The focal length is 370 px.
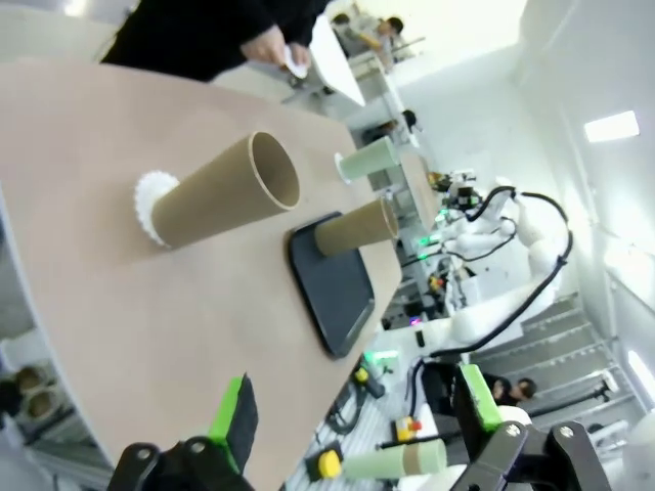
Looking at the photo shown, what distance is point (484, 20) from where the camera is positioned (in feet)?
11.71

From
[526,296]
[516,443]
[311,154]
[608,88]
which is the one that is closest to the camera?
[516,443]

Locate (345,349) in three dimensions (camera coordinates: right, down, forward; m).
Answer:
(0.033, 0.195, 0.717)

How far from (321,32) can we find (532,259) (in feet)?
4.34

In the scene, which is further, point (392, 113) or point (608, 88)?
point (392, 113)

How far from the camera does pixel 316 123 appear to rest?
1.01 meters

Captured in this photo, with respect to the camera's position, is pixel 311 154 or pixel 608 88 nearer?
pixel 311 154

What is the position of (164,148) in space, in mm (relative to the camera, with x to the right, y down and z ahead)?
(-215, -133, 445)

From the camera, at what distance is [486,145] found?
4953 millimetres

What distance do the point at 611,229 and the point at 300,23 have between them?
4.12 metres

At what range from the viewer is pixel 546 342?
14.719 ft

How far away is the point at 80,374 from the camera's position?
26.1 centimetres

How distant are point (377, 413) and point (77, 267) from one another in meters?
1.05

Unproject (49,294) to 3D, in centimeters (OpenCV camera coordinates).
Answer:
(-24.1, 3.8, 25.8)

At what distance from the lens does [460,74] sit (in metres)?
3.97

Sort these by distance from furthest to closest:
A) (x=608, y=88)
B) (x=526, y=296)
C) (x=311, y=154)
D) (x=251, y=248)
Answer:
(x=608, y=88), (x=526, y=296), (x=311, y=154), (x=251, y=248)

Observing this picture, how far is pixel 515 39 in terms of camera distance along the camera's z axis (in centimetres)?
334.4

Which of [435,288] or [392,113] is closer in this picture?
[435,288]

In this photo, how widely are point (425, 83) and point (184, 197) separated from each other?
13.772 feet

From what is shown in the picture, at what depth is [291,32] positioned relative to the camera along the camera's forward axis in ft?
2.50

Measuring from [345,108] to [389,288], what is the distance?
340.2 centimetres

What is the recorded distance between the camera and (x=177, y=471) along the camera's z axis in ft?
0.27

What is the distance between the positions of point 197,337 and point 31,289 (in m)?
0.20
